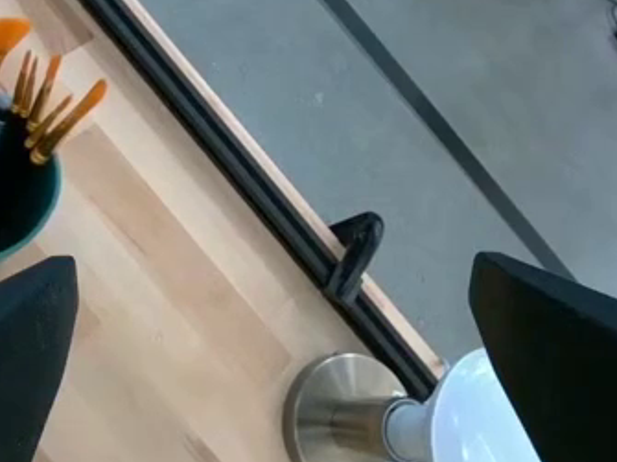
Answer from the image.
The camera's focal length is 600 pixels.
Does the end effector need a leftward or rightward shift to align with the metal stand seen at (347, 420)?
right
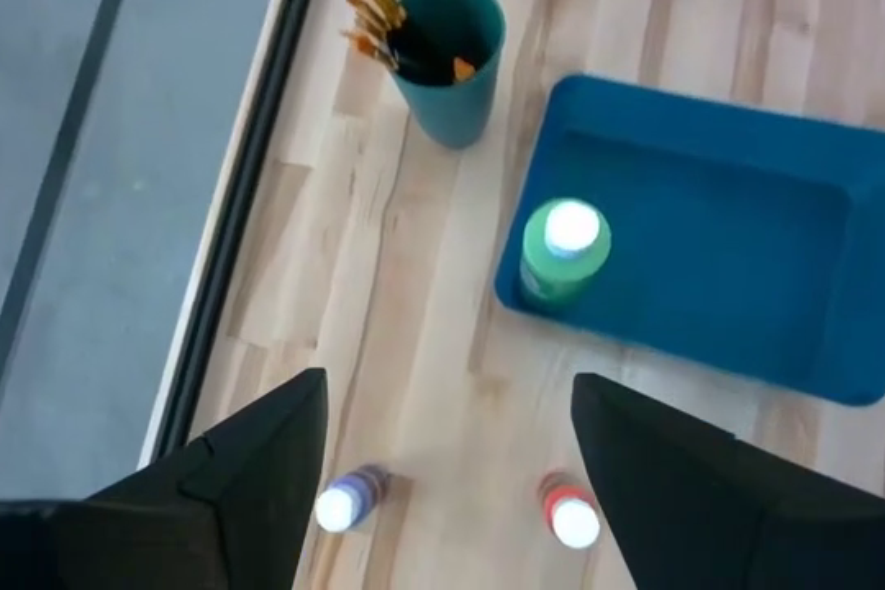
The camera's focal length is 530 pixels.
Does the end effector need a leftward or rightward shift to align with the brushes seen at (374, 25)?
left
